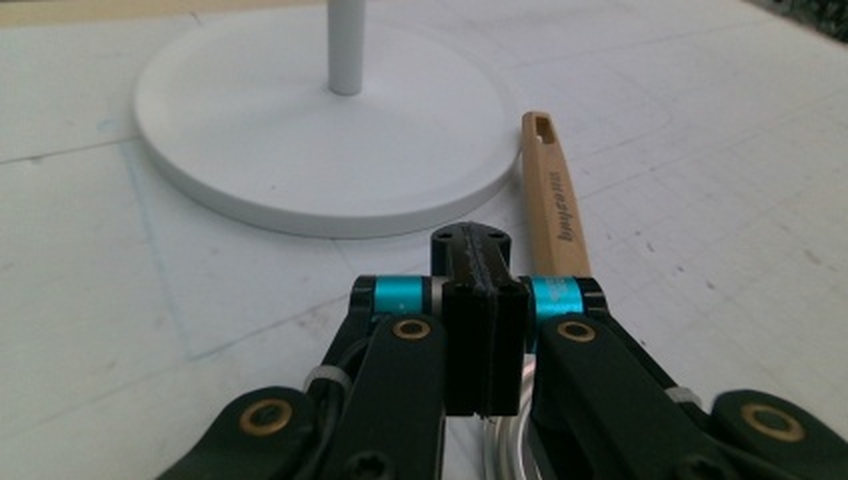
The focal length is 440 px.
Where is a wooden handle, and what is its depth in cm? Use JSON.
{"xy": [561, 257], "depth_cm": 17.2}
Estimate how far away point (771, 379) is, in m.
0.171
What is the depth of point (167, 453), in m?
0.125
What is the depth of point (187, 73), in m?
0.235
